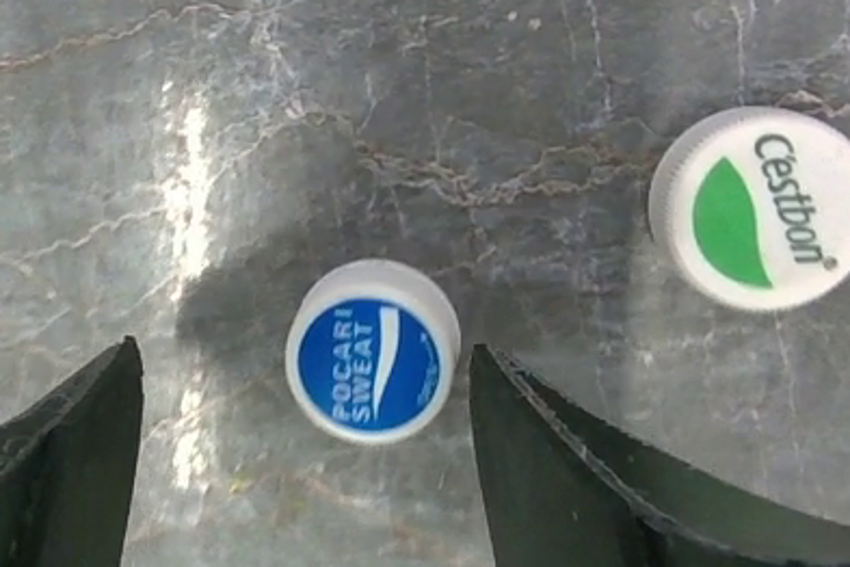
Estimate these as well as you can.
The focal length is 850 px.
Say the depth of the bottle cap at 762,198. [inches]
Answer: approx. 5.1 in
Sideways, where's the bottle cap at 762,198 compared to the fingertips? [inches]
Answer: 2.8 in to the right
